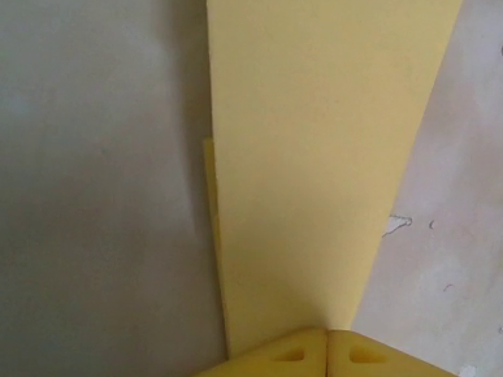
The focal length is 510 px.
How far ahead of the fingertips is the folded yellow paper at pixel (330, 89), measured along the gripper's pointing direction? Around 0.4in forward.
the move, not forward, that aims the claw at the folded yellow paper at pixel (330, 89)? The offset is 0.0in to the right and 1.9in up.
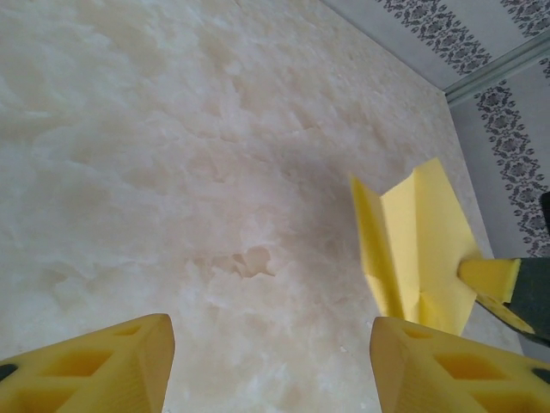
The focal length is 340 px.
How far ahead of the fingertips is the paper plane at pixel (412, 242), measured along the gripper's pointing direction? Around 6.4in forward.
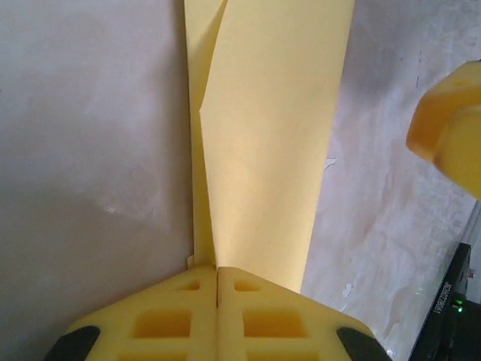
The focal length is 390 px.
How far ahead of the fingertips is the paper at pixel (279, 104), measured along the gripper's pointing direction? Around 1.1in forward.
